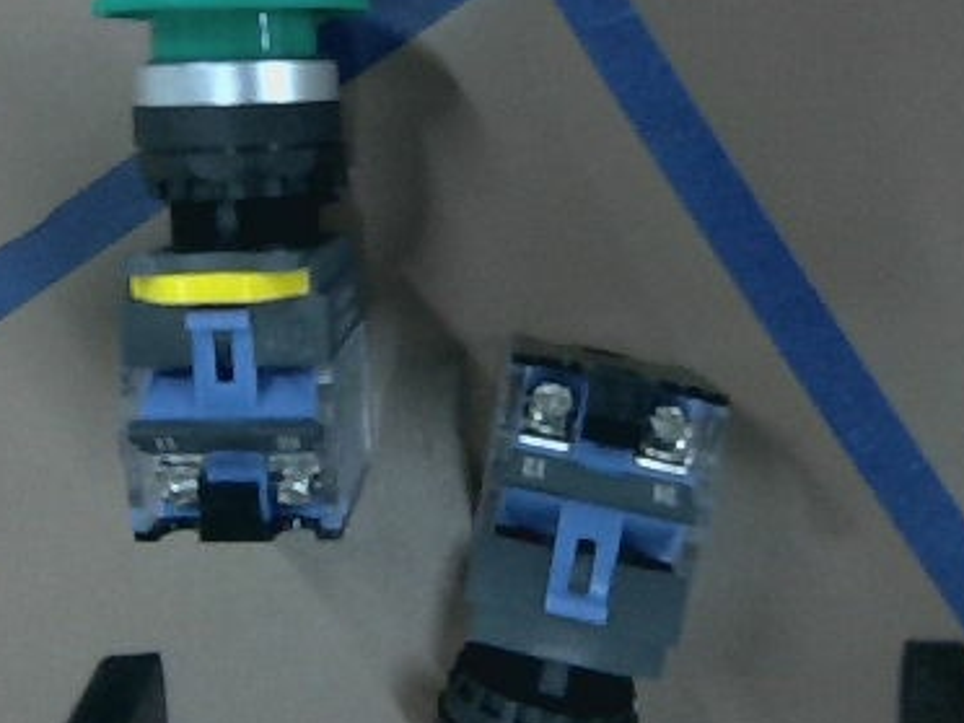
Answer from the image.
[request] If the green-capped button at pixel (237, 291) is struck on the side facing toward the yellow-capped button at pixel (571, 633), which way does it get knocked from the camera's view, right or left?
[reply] Left.
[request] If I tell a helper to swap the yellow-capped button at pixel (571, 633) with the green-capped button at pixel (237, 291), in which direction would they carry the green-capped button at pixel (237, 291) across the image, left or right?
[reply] Right.
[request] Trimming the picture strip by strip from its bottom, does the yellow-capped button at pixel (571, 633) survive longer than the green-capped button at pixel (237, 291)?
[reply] No.
